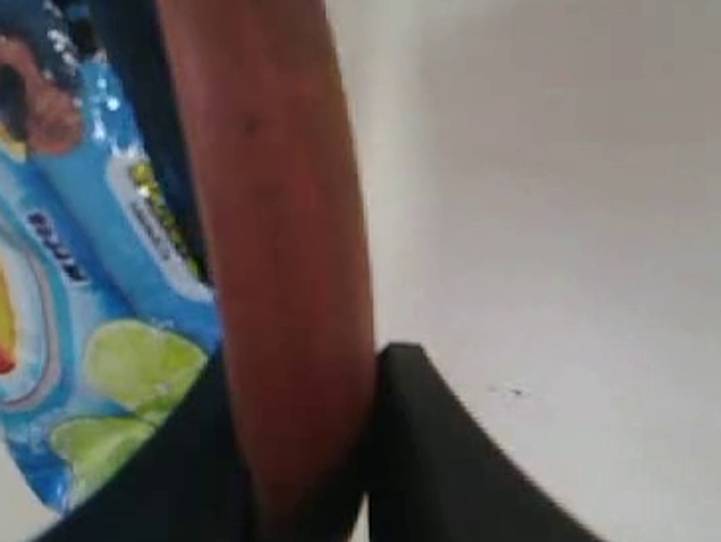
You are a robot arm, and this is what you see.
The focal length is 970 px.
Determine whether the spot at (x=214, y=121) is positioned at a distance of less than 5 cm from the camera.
No
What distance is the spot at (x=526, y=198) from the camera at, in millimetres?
Approx. 269 mm
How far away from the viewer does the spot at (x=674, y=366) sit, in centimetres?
Approx. 25.6 cm
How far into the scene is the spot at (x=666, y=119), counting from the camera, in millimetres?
Approx. 248 mm
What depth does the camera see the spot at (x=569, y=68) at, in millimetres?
Approx. 259 mm
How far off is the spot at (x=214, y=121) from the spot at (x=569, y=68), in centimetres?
Approx. 19.1 cm
